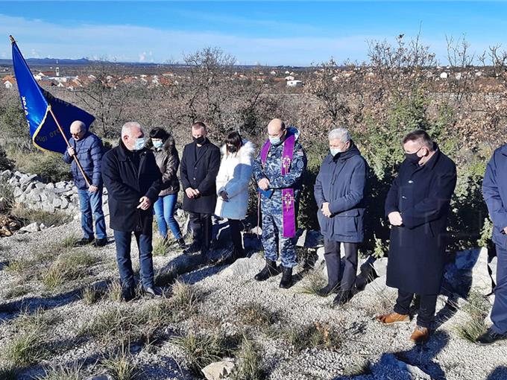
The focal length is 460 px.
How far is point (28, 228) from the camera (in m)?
8.047
